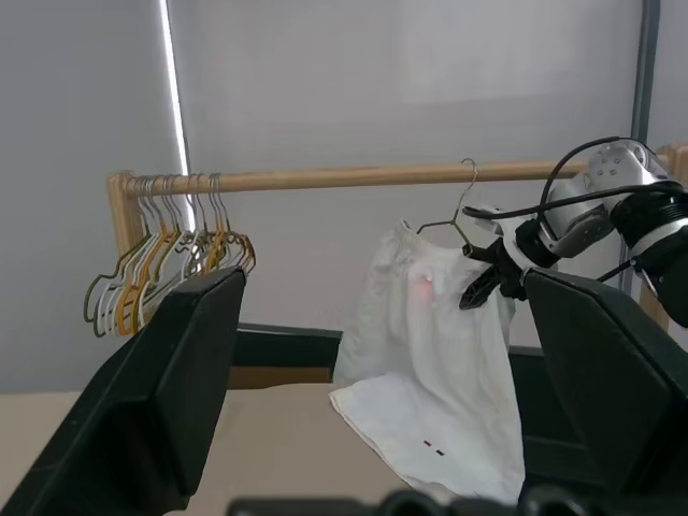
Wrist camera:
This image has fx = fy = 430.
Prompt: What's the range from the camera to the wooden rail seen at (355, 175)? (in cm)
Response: Its depth is about 62.6 centimetres.

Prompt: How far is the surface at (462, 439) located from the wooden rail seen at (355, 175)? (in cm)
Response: approx 38.3 centimetres

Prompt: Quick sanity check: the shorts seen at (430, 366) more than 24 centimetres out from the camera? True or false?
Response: true

